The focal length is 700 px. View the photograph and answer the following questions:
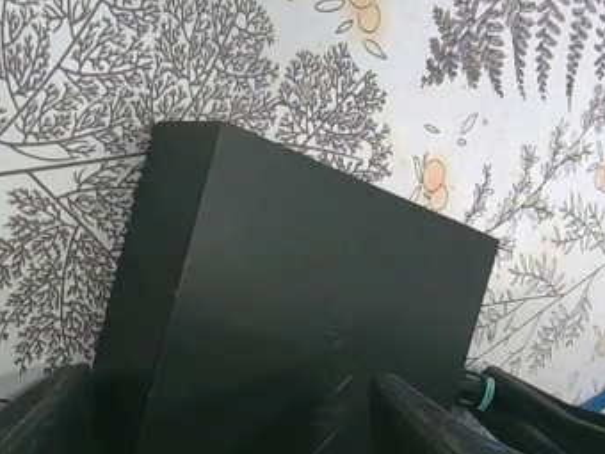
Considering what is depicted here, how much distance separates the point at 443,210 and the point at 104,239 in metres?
0.116

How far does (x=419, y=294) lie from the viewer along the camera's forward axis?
7.04 inches

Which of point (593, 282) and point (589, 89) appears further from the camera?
point (593, 282)

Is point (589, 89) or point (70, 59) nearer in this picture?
point (70, 59)

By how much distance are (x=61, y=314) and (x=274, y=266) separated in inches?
1.81

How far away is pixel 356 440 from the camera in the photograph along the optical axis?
0.562 ft

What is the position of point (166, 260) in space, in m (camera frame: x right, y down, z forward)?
(-0.027, 0.007, 0.137)

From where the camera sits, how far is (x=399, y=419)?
125 millimetres

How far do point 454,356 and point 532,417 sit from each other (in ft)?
0.153

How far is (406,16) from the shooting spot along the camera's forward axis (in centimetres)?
20.1

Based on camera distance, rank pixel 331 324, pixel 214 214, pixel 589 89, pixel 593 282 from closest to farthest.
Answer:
pixel 214 214 < pixel 331 324 < pixel 589 89 < pixel 593 282

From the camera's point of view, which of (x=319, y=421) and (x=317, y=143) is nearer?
(x=319, y=421)

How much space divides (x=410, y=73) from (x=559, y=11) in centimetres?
7.9

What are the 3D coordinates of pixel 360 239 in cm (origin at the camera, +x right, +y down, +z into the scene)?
(1.3, 0.3, 16.3)

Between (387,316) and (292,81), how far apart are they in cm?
6.2

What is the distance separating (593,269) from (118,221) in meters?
0.218

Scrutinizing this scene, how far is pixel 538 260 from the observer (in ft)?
0.875

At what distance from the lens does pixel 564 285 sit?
0.929 ft

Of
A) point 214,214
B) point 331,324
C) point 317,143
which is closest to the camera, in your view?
point 214,214

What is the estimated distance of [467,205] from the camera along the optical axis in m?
0.232

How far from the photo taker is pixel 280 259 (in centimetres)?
14.9

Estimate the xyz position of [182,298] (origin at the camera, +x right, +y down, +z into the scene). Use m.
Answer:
(-0.023, 0.014, 0.134)

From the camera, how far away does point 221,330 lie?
0.141 metres
